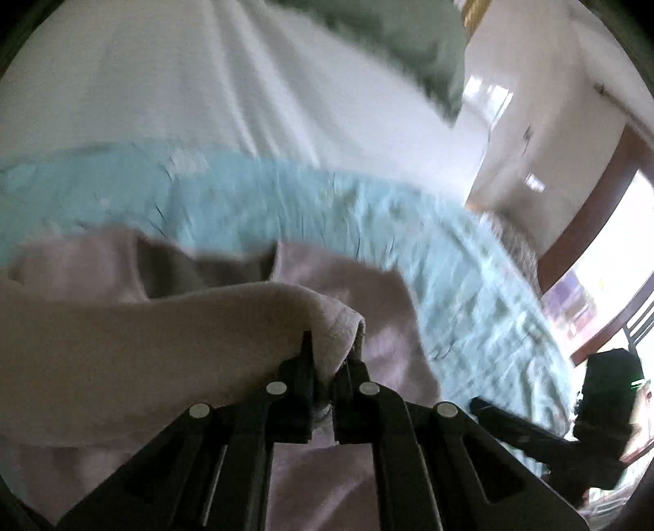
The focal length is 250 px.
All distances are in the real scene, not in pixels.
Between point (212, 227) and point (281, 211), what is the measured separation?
4.04 inches

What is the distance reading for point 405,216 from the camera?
468 mm

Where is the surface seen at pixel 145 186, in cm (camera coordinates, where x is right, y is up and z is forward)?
(-22.7, 11.5, 25.1)

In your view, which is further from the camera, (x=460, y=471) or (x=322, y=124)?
(x=322, y=124)

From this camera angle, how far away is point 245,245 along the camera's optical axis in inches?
11.18

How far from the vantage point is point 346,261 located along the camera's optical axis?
1.040 feet

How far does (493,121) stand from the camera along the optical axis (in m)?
0.582

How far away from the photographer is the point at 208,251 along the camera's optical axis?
0.839 ft

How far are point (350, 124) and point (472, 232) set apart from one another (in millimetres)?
415

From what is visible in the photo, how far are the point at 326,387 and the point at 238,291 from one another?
69mm

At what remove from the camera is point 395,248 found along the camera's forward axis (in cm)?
38.0

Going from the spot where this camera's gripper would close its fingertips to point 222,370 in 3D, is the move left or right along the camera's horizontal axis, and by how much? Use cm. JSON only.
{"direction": "left", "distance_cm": 4.9}

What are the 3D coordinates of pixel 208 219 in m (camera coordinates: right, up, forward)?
(-0.137, 0.068, 0.277)

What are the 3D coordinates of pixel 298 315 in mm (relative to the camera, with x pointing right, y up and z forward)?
(-11, -19, 120)

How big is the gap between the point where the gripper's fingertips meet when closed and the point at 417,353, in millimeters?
159

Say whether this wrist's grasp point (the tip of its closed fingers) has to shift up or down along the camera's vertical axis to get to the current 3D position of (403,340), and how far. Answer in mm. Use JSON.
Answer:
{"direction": "down", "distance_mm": 37}

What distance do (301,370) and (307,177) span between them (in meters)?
0.384

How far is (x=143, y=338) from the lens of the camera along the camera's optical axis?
0.116 m

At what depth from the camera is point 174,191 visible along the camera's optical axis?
27.1 centimetres

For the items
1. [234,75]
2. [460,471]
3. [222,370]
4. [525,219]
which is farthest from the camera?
[525,219]

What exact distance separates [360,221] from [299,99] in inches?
9.11

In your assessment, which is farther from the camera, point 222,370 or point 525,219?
point 525,219

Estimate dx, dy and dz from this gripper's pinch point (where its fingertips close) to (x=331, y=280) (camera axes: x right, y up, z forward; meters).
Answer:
(0.012, 0.029, 0.165)

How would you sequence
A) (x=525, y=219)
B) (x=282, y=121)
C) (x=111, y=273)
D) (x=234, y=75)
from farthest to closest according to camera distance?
1. (x=525, y=219)
2. (x=282, y=121)
3. (x=234, y=75)
4. (x=111, y=273)

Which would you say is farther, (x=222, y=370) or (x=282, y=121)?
(x=282, y=121)

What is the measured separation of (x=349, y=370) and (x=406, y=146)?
559mm

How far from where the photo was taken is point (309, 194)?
38.5 centimetres
